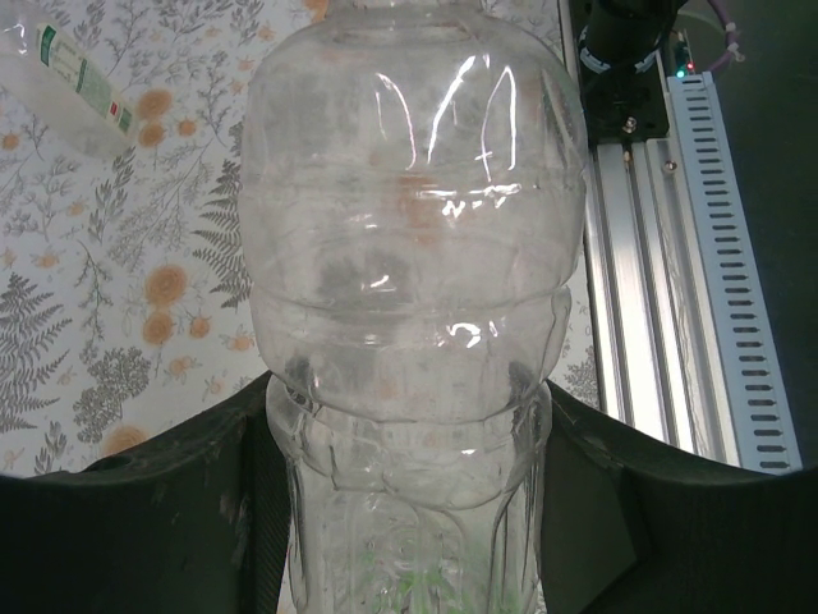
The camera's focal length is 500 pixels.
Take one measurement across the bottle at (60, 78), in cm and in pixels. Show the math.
Physical size ≈ 6.9 cm
Opposite edges: (30, 109), (84, 55)
Size in the image = √((84 − 30)² + (109 − 55)²) = 76 px
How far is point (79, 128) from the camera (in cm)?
47.9
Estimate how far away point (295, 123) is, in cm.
8.0
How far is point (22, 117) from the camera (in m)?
0.55
